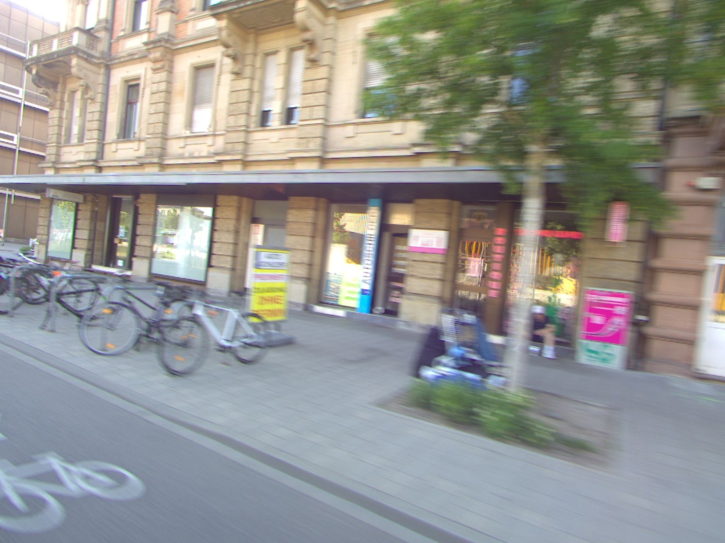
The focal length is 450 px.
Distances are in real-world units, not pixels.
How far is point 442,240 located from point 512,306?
2171 millimetres

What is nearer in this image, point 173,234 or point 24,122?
point 173,234

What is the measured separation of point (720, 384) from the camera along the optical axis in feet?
25.2

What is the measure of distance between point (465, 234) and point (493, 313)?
1982 mm

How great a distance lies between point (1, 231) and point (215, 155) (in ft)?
104

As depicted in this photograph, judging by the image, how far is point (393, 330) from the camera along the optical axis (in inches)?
409

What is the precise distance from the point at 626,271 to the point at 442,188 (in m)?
3.90

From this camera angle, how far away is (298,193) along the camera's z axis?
40.4 ft

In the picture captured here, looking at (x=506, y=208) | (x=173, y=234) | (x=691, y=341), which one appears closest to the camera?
(x=691, y=341)

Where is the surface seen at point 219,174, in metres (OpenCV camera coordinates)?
(-3.81, -2.47, 12.06)

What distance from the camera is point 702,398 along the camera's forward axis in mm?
6525

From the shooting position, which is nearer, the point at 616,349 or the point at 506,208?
the point at 616,349

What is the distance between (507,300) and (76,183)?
1476 cm

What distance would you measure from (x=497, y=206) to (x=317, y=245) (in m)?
5.11

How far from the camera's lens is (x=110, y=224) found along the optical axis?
1807 centimetres

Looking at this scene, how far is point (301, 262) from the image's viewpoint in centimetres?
1264

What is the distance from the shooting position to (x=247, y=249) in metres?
14.4

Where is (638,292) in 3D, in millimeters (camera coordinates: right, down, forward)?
(5279, 386, 8459)

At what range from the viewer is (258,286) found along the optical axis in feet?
24.4

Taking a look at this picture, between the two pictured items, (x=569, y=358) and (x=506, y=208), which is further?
(x=506, y=208)

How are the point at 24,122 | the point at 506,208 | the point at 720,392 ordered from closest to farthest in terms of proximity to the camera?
1. the point at 720,392
2. the point at 506,208
3. the point at 24,122

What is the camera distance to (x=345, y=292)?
1253 cm

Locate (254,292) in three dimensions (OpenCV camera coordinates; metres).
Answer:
(-1.75, 0.33, 7.33)
